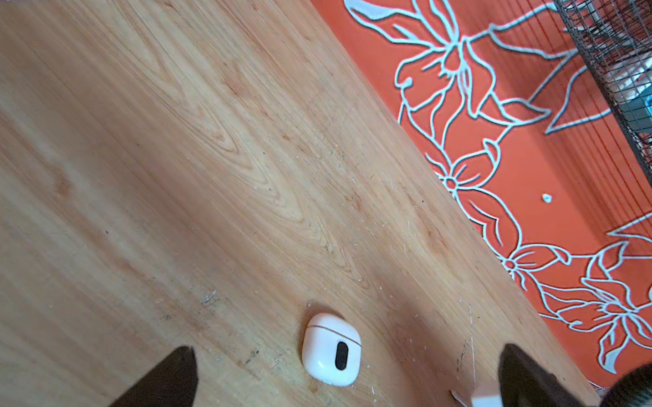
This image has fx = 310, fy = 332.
Please determine how far apart the spot at pixel (632, 48) and the spot at pixel (611, 117) are. Give it in meters.
Close to 0.189 metres.
Please determine how far apart the spot at pixel (225, 310) and the spot at pixel (522, 123) are. Give it in meters.
Close to 0.535 metres.
Please determine how far apart the spot at pixel (114, 21) and the spot at pixel (325, 343) are. Give it in meters.
Close to 0.295 metres.
